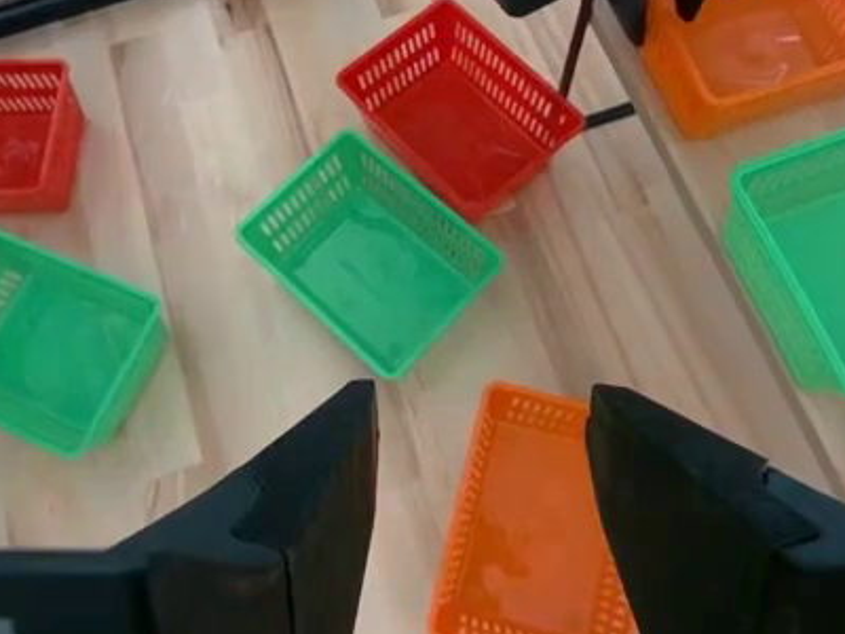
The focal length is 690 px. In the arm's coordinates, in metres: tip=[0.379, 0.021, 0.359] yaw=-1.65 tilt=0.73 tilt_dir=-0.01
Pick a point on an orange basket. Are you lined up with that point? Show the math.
Orange basket: pixel (527, 607)
Spot straight below the gripper: (472, 512)
Error right in the image ≈ 0.034 m
Error up in the image ≈ -0.057 m
Image right, in the arm's axes = (cos(yaw), sin(yaw)) = (cos(-1.65), sin(-1.65)) = (-0.079, -0.997)
Image up, in the arm's axes = (-sin(yaw), cos(yaw)) = (0.997, -0.079)
Move = error right × image right + error up × image up = 0.034 × (-0.079, -0.997) + (-0.057) × (0.997, -0.079) = (-0.060, -0.029) m
Goal = tip + move = (0.379, 0.021) + (-0.060, -0.029) = (0.319, -0.008) m
Distance to move = √((-0.060)² + (-0.029)²) = 0.067 m
Lined up (within 0.02 m)? 0.067 ≥ 0.02, so no
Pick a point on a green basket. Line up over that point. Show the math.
Green basket: pixel (368, 248)
Spot straight below the gripper: (472, 512)
Error right in the image ≈ -0.075 m
Error up in the image ≈ 0.192 m
Image right, in the arm's axes = (cos(yaw), sin(yaw)) = (cos(-1.65), sin(-1.65)) = (-0.079, -0.997)
Image up, in the arm's axes = (-sin(yaw), cos(yaw)) = (0.997, -0.079)
Move = error right × image right + error up × image up = -0.075 × (-0.079, -0.997) + 0.192 × (0.997, -0.079) = (0.197, 0.060) m
Goal = tip + move = (0.379, 0.021) + (0.197, 0.060) = (0.576, 0.081) m
Distance to move = √(0.197² + 0.060²) = 0.206 m
Already lined up (within 0.02 m)? 0.206 ≥ 0.02, so no
